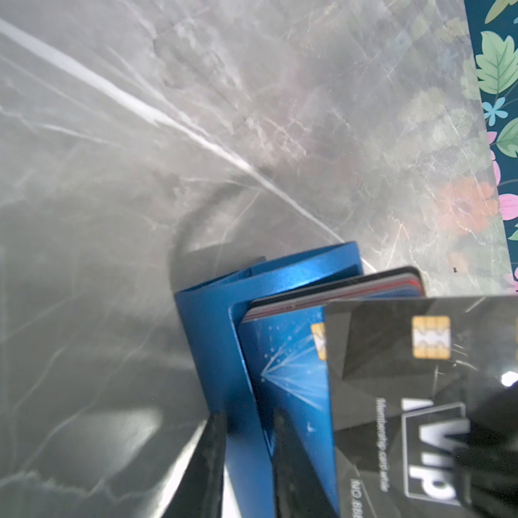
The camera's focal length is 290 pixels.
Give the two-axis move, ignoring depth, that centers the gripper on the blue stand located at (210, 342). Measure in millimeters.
Left 12 millimeters / up 27 millimeters
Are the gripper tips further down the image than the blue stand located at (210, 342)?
Yes
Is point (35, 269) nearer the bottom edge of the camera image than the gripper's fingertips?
No
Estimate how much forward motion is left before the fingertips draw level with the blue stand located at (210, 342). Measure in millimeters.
8 millimeters
